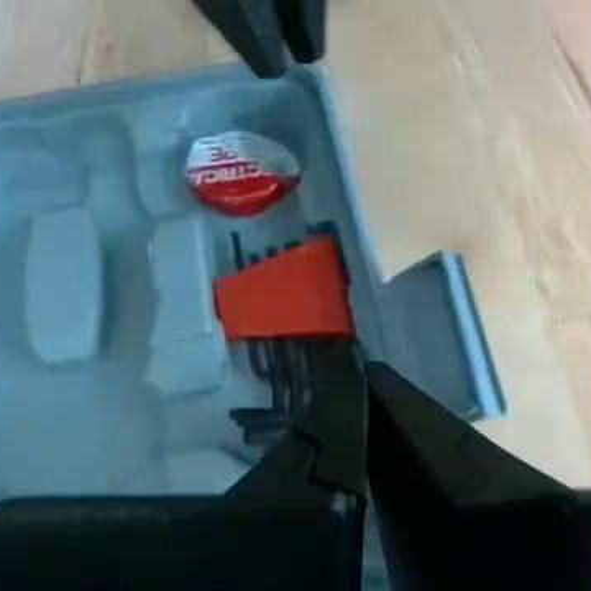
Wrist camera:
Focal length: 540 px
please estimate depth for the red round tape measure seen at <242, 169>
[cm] 15.6 cm
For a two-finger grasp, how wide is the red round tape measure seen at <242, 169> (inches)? 1.3 in
